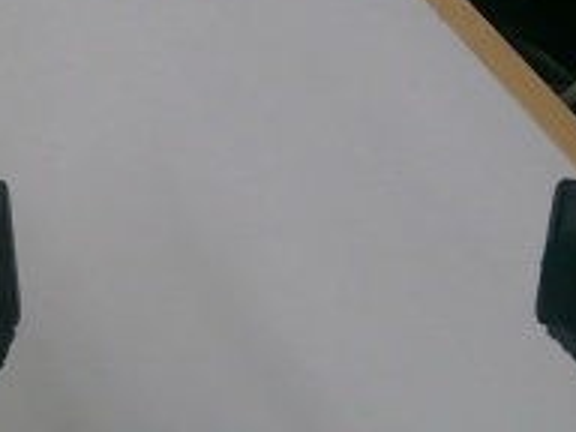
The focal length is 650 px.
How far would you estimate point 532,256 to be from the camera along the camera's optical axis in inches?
13.23

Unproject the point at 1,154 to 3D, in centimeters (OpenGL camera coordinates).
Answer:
(-9.7, 2.1, -21.2)

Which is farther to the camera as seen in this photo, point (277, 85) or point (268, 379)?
point (277, 85)

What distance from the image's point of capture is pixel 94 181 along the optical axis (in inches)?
8.88

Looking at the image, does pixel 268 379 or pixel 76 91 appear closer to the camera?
pixel 268 379

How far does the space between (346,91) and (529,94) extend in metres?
0.19

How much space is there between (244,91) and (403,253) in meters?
0.10

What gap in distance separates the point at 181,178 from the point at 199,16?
0.10m

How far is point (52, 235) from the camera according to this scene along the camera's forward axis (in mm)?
207

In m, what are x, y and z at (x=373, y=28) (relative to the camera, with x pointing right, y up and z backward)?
(0.049, 0.108, -0.377)

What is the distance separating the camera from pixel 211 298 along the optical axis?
0.742 ft

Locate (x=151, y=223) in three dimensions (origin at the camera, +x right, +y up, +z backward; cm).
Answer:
(-4.9, -0.3, -22.9)

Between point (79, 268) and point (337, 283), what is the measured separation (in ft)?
0.33

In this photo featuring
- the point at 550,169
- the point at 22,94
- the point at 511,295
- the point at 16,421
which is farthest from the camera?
the point at 550,169

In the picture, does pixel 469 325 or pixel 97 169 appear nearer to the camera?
pixel 97 169

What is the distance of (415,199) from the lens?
1.027 feet

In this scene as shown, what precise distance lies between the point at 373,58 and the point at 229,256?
17.2cm

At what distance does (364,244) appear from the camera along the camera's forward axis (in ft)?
0.92

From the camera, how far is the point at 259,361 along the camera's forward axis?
0.732 feet

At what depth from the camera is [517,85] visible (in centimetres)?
46.5

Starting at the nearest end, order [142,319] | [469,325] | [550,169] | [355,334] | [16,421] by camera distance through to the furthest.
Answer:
[16,421] < [142,319] < [355,334] < [469,325] < [550,169]

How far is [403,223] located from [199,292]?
0.368 ft

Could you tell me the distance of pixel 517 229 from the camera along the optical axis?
34.3 centimetres
